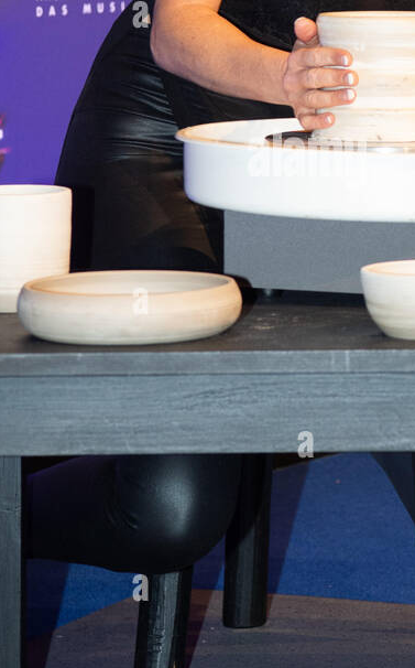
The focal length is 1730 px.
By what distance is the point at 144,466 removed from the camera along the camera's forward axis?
1.96 metres

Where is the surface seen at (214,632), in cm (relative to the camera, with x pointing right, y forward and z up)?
(1, 260, -44)

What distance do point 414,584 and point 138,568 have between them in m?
1.03

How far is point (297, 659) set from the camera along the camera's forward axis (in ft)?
8.13

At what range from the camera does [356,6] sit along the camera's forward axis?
7.11 ft

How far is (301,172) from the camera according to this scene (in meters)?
1.49

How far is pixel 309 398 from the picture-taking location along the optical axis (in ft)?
4.75

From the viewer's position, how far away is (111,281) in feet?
5.16

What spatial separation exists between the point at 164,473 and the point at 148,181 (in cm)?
39

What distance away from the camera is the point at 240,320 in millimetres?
1566

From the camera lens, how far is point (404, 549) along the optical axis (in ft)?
10.5

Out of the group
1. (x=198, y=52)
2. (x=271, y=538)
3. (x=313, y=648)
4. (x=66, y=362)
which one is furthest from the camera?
(x=271, y=538)

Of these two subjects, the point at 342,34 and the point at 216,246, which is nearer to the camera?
the point at 342,34

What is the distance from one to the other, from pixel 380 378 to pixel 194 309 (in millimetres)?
167

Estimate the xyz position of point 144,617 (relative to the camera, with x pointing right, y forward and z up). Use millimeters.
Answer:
(-82, 2332, -375)

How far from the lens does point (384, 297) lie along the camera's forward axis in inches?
57.1

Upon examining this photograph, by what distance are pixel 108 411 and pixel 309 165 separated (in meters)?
0.27

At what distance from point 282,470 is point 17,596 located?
183 cm

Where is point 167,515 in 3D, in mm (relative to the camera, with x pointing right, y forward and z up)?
(-44, 1960, -202)

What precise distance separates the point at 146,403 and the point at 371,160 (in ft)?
0.92

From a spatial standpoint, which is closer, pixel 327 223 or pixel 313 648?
pixel 327 223

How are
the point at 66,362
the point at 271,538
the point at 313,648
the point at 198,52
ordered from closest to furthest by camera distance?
the point at 66,362 < the point at 198,52 < the point at 313,648 < the point at 271,538

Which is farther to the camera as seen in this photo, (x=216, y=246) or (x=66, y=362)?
(x=216, y=246)
